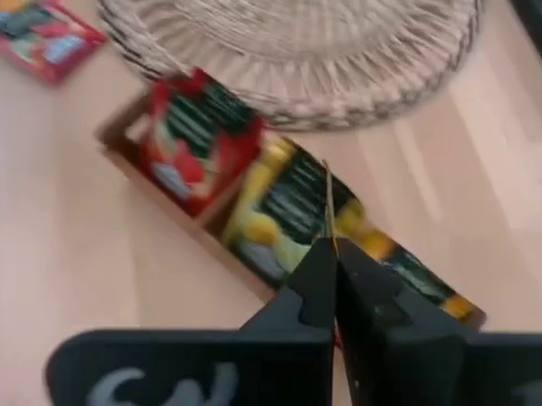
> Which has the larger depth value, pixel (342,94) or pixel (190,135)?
pixel (342,94)
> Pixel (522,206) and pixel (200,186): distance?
247 millimeters
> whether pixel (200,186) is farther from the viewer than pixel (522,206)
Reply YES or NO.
NO
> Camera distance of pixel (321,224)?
206 millimeters
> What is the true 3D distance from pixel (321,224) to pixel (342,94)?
144 millimeters
